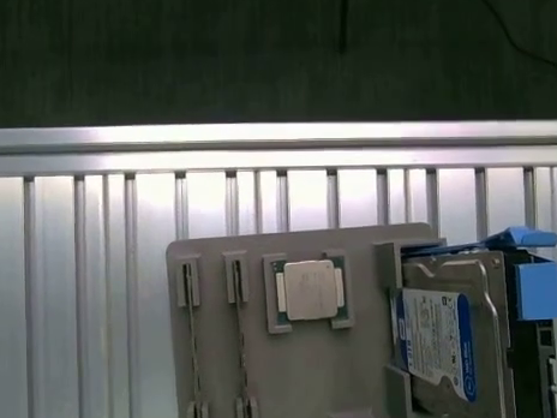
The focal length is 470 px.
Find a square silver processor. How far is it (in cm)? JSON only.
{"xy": [312, 292], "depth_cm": 35.0}
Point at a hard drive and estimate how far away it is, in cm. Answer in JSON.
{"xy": [474, 342], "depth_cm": 24.4}
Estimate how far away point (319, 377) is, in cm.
36.2
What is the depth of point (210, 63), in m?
1.234
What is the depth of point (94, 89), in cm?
122.0
